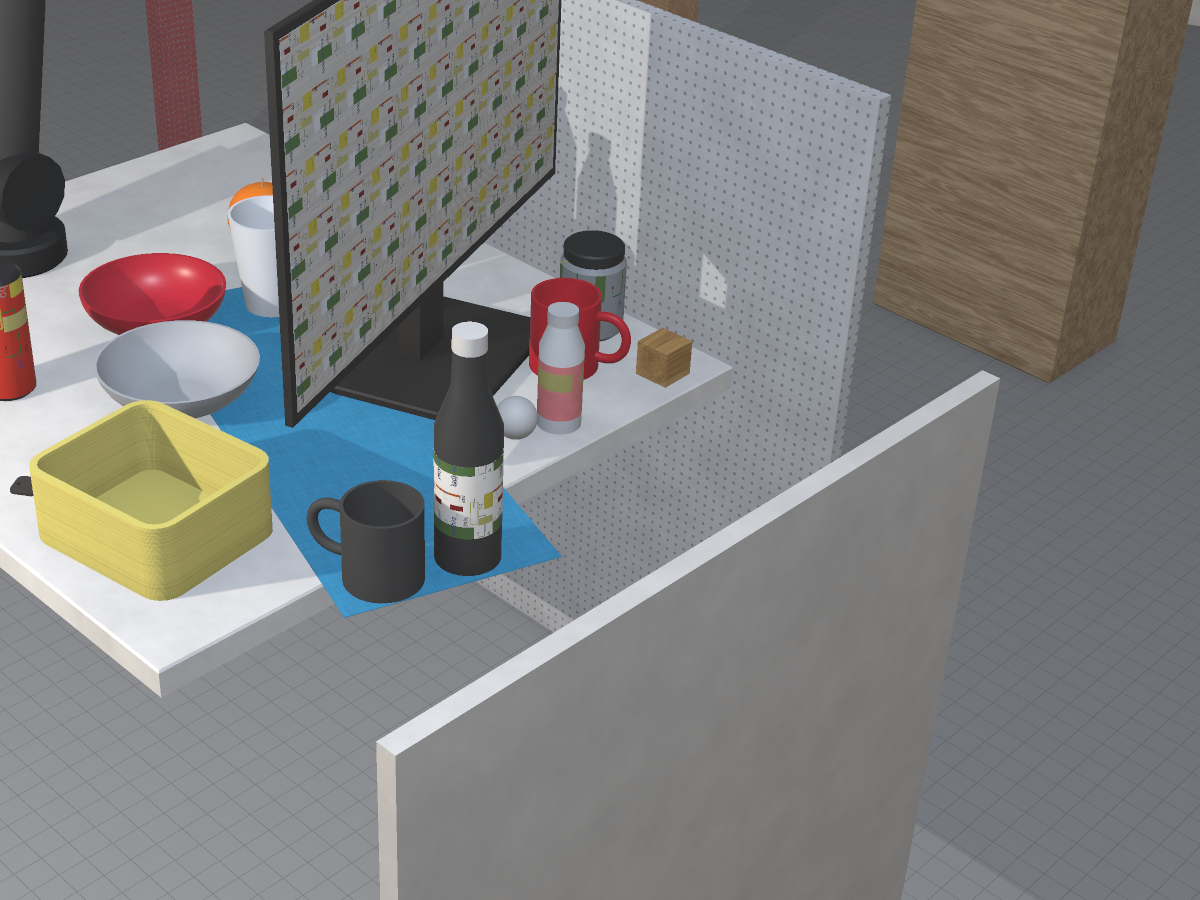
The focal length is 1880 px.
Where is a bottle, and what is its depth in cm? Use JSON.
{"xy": [561, 371], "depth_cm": 181.5}
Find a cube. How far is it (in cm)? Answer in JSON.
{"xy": [663, 357], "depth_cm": 192.1}
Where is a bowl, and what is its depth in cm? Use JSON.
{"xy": [178, 365], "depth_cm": 191.1}
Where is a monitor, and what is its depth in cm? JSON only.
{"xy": [400, 185], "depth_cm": 176.7}
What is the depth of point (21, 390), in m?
1.855
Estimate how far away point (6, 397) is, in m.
1.852
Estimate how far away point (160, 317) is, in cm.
200.1
